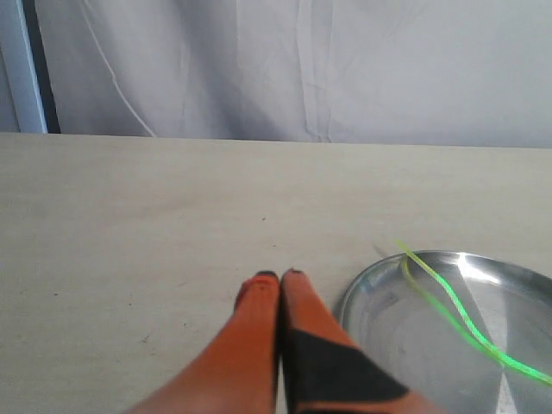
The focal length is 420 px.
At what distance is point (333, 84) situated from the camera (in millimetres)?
705

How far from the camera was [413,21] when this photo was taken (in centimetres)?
66.0

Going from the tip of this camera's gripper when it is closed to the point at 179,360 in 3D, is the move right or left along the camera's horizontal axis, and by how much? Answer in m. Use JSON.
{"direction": "left", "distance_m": 0.071}

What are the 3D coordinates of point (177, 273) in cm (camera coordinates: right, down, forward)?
(-8.9, 7.9, 39.2)

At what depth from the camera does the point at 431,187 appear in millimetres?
592

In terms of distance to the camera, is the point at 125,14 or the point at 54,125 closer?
the point at 125,14

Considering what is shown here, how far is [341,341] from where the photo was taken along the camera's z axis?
0.080m

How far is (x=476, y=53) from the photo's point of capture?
2.267 feet

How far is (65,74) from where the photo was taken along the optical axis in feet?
2.286

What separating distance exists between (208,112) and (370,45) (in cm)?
28.7

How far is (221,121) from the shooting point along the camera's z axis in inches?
28.99

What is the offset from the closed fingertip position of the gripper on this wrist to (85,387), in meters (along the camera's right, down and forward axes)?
(-0.128, 0.102, 0.168)

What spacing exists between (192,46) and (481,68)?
47.1cm

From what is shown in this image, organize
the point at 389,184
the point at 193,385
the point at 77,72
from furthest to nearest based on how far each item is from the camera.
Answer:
the point at 77,72
the point at 389,184
the point at 193,385

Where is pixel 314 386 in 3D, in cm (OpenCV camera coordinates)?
(0.6, 3.0, 6.5)

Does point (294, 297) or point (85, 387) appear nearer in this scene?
point (294, 297)

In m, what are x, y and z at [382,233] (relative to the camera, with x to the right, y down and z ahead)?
(0.122, 0.051, 0.479)

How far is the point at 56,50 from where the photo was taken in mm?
677

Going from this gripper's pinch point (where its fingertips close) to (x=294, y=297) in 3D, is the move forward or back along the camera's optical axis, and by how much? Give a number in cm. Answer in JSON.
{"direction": "back", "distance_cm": 2.3}

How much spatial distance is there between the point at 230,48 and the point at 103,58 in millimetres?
205

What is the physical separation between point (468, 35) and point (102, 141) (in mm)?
588

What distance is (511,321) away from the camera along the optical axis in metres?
0.373

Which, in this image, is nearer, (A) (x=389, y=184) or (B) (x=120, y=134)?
(A) (x=389, y=184)

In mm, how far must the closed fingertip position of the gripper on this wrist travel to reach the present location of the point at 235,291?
268

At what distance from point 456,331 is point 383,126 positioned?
45.8 cm

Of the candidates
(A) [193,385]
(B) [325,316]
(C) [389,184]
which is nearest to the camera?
(A) [193,385]

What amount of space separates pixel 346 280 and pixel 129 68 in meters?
0.502
